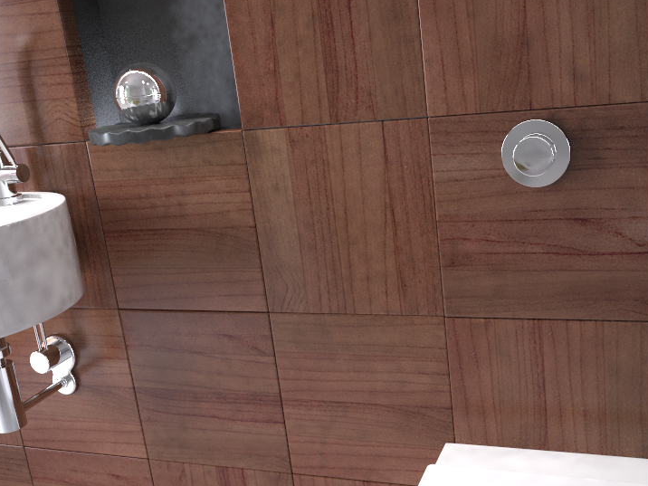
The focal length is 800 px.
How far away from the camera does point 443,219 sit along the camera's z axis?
123 cm

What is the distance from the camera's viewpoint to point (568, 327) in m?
1.20

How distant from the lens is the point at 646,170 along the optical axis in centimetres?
110

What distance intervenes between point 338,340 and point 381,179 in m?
0.29

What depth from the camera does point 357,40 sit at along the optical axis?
1207mm

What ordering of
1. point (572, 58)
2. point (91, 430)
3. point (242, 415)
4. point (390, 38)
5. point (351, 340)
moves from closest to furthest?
point (572, 58)
point (390, 38)
point (351, 340)
point (242, 415)
point (91, 430)

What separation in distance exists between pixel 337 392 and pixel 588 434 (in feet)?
1.39

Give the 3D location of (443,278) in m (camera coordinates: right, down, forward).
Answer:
(0.19, 0.06, 1.25)

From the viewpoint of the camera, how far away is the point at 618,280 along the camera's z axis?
3.77 ft

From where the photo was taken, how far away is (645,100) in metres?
1.07

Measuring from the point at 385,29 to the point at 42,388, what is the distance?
1.02m

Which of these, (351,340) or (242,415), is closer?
(351,340)

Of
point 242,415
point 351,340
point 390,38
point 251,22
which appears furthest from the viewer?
point 242,415

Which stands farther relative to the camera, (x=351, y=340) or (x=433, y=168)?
(x=351, y=340)

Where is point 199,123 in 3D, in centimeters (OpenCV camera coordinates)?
(-20, -19, 132)

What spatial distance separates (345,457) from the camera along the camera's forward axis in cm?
143

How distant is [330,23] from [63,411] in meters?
0.97

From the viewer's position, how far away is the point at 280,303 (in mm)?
1388

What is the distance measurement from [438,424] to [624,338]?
0.34 m

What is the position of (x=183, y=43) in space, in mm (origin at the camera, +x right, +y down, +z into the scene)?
(-251, -356, 1452)

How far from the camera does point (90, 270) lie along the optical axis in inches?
60.1

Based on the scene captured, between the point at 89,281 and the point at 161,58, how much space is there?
1.44 ft

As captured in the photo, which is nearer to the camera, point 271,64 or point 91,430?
point 271,64
